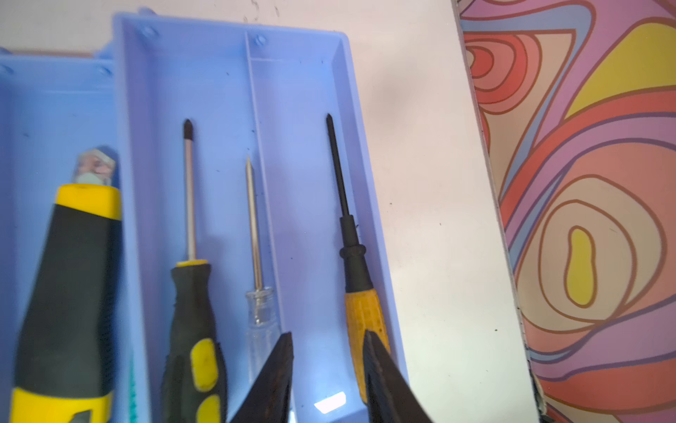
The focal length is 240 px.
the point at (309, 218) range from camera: 14.7 cm
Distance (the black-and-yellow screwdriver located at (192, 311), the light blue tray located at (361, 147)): 11.9 cm
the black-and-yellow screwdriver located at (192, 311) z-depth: 10.9 cm
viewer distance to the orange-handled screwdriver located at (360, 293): 13.3 cm
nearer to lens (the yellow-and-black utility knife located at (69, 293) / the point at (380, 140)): The yellow-and-black utility knife located at (69, 293)
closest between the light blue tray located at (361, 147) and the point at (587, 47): The light blue tray located at (361, 147)
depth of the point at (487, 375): 29.0 cm
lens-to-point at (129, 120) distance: 11.2 cm
